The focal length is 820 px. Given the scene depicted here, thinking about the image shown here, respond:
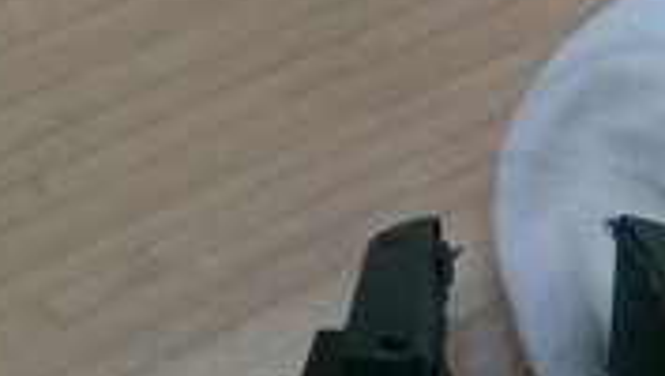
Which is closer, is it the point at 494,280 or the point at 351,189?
the point at 494,280

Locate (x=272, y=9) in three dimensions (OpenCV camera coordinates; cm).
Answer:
(-1.0, -3.1, 14.5)

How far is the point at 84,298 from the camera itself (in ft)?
0.42

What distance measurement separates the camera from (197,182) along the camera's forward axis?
13.4 centimetres

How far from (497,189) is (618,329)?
0.03 meters

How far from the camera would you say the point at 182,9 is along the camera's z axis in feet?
0.49

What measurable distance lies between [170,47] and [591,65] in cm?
7.2

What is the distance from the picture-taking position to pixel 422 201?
12.6 cm

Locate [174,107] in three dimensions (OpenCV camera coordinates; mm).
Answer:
(-25, -13, 141)

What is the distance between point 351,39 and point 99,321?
6.0 cm

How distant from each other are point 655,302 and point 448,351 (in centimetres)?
4.1

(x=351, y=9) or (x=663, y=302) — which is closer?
(x=663, y=302)

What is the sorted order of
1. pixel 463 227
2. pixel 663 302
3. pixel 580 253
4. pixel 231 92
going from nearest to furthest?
pixel 663 302, pixel 580 253, pixel 463 227, pixel 231 92

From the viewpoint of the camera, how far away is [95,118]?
14.2 cm

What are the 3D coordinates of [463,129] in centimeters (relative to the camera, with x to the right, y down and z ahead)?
(2.1, -0.9, 12.9)

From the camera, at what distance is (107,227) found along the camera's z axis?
13.4cm

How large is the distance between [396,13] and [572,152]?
0.05 metres

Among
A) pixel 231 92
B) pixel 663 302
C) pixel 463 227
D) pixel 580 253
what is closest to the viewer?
pixel 663 302

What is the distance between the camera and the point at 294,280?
0.408ft

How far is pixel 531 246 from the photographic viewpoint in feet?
0.33

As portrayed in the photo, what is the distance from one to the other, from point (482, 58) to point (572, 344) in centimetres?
5.5

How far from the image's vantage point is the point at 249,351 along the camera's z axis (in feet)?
0.40

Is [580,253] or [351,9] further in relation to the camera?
[351,9]
